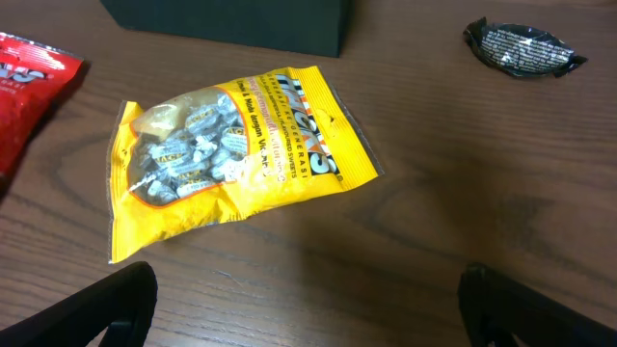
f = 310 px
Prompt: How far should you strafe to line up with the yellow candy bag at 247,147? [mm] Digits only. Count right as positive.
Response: -36

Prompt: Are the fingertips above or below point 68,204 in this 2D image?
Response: below

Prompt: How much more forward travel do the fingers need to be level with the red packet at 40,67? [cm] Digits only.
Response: 18.4

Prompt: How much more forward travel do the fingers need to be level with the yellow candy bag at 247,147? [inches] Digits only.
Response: 4.1

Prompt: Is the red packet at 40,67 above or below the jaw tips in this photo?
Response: above

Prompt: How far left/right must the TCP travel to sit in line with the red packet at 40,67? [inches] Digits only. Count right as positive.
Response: -8.3

